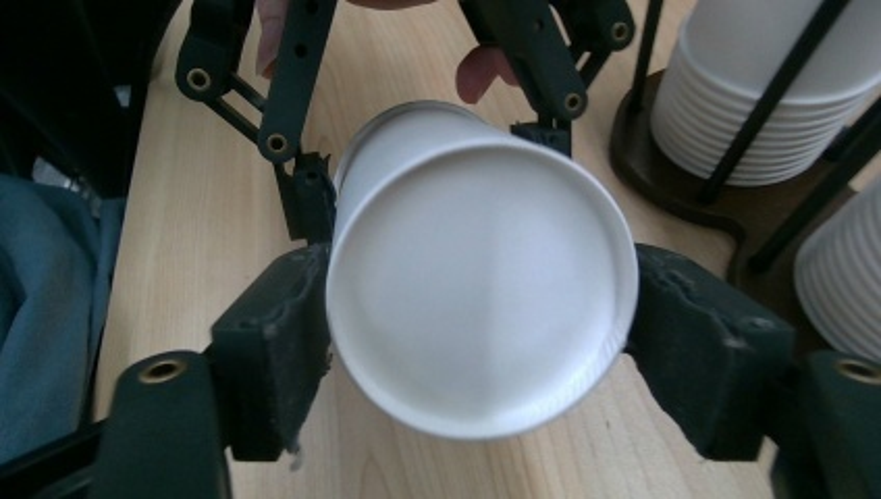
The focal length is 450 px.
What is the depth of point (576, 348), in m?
0.082
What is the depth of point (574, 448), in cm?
17.3
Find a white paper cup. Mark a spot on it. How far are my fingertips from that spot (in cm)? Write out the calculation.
Where the fingertips would meet: pixel (475, 275), depth ≈ 11.2 cm
White paper cup: pixel (481, 275), depth ≈ 7.7 cm
Ahead = object depth - fingertip depth = 7.7 - 11.2 = -3.5 cm
Right of the fingertips ≈ -0.2 cm
Down from the fingertips ≈ -0.2 cm
Total distance = √(ahead² + right² + down²) = √((-3.5)² + (-0.2)² + (-0.2)²) = 3.5 cm
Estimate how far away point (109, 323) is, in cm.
23.0
